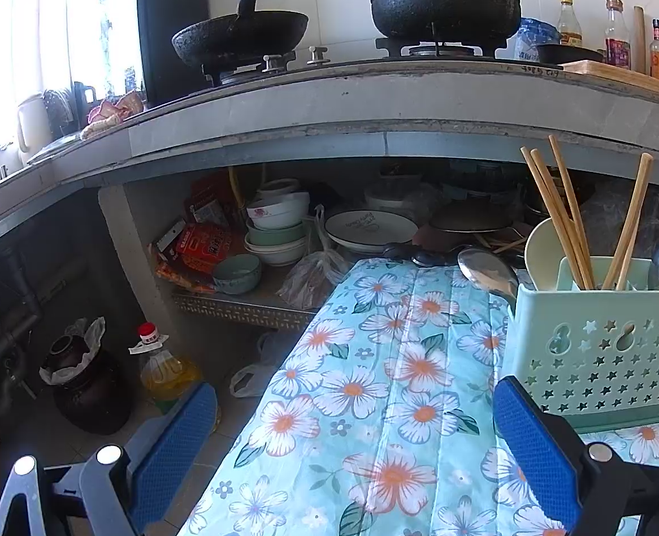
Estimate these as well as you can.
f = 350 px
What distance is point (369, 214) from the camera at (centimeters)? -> 82.5cm
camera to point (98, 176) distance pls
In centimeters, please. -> 64.9cm
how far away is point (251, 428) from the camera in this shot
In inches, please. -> 11.7in
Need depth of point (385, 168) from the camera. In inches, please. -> 34.0in
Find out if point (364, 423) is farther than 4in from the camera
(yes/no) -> Yes
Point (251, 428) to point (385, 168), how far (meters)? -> 0.729m
